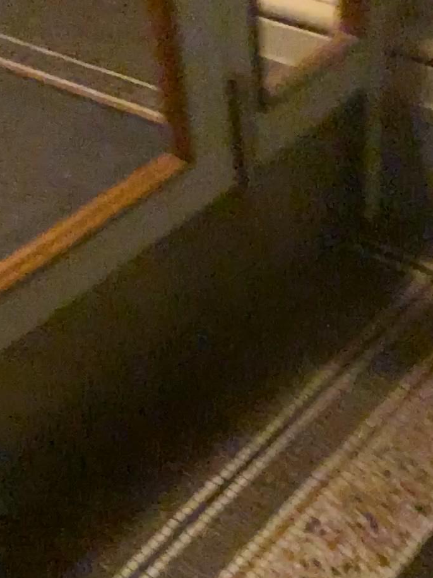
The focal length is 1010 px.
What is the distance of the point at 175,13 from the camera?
157cm

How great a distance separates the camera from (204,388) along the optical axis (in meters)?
1.85

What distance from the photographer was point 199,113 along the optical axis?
169cm

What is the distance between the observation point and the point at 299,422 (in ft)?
5.78

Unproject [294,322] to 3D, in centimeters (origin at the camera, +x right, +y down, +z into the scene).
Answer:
(15, 6, 196)

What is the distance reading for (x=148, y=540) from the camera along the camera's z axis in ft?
5.25

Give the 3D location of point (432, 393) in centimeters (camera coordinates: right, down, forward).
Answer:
(38, 19, 178)

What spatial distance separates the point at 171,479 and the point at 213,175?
1.75 feet

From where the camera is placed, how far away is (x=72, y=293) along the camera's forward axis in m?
1.61

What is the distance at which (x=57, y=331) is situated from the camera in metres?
1.62

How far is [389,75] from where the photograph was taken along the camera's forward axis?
199cm

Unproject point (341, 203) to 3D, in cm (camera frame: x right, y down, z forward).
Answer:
(26, -18, 213)

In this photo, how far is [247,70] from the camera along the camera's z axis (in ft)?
5.77
